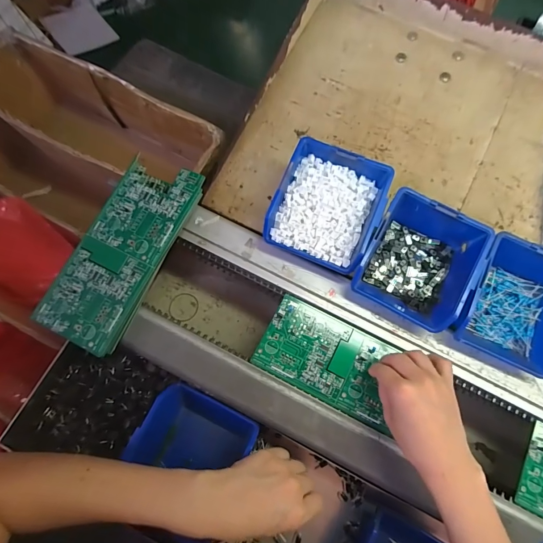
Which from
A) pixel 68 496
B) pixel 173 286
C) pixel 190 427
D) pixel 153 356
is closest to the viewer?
pixel 68 496

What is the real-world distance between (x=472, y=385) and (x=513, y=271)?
15.4 cm

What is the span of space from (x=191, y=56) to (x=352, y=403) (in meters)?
1.469

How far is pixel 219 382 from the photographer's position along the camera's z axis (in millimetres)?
378

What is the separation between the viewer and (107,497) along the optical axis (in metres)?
0.287

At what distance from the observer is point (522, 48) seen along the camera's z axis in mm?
481

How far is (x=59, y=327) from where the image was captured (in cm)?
37.6

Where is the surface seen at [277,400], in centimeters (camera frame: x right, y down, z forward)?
(0.7, 14.6, 37.0)

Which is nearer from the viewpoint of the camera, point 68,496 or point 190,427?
point 68,496

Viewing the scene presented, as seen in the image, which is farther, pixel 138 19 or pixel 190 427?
pixel 138 19

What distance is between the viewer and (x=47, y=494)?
11.14 inches

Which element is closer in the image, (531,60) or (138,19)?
(531,60)

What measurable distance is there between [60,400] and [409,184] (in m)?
0.517

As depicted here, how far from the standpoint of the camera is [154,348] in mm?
388

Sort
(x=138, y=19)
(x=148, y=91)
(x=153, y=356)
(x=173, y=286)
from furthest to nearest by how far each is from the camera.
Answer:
1. (x=138, y=19)
2. (x=148, y=91)
3. (x=173, y=286)
4. (x=153, y=356)

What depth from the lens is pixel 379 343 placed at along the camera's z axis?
39.9 cm

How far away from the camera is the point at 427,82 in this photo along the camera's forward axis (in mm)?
501

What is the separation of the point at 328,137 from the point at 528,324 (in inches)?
13.68

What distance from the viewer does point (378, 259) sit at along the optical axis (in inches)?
16.97

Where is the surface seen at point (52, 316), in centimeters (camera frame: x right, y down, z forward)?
(-23.9, 5.2, 37.9)

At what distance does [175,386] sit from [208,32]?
1461 millimetres

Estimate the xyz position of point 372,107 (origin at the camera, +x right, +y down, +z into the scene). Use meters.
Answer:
(0.142, -0.224, 0.490)

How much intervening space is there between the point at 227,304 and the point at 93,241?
0.202m
